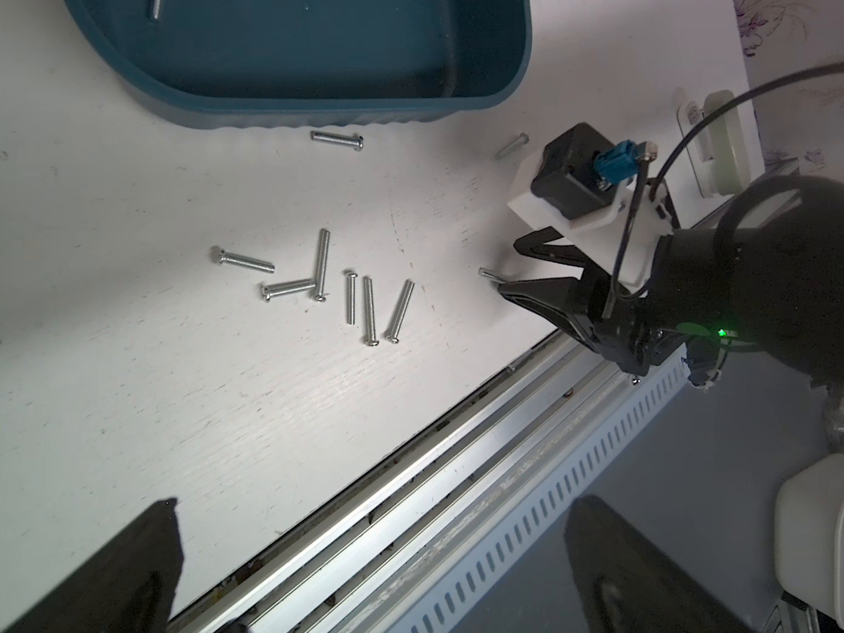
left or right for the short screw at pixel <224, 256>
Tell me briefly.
Left, judging by the image.
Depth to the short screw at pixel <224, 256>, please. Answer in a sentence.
That's 23.0 cm.
